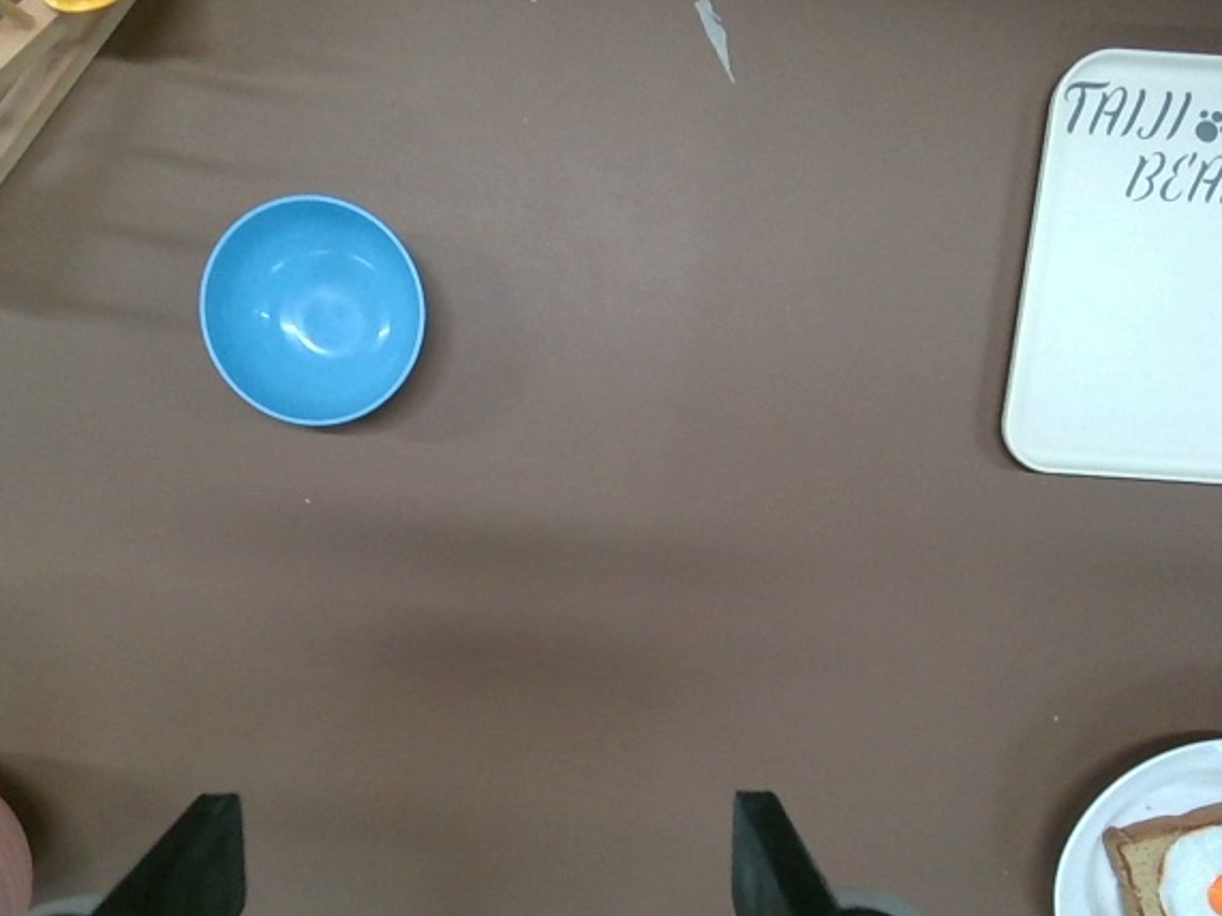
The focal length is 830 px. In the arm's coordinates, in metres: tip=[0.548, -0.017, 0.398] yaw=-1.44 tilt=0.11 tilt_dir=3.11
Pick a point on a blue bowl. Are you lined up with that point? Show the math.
Blue bowl: at (311, 292)
Where the gripper would land: (539, 473)
Gap right in the picture ~ -0.142 m
Gap up in the picture ~ 0.121 m
Picture right, in the arm's axes = (cos(yaw), sin(yaw)) = (cos(-1.44), sin(-1.44)) = (0.130, -0.991)
Picture up, in the arm's axes = (-sin(yaw), cos(yaw)) = (0.991, 0.130)
Move = gap right * picture right + gap up * picture up = -0.142 * (0.130, -0.991) + 0.121 * (0.991, 0.130) = (0.101, 0.156) m
New position = tip + move = (0.548, -0.017) + (0.101, 0.156) = (0.649, 0.139) m
Distance to move = sqrt(0.101**2 + 0.156**2) = 0.186 m
Lined up (within 0.02 m)? 0.186 >= 0.02, so no
